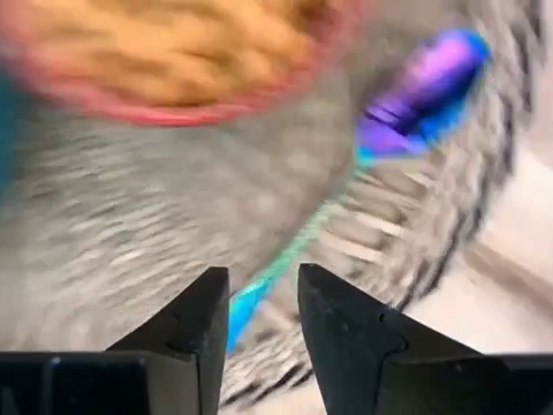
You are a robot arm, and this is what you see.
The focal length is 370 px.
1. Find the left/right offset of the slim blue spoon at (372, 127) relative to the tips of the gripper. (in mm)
45 mm to the right
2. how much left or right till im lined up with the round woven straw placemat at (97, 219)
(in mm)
70 mm to the left
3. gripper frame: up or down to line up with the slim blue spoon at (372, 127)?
up
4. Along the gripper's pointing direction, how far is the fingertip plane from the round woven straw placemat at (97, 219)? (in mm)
~56 mm
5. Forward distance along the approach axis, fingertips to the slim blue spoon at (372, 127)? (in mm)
~55 mm
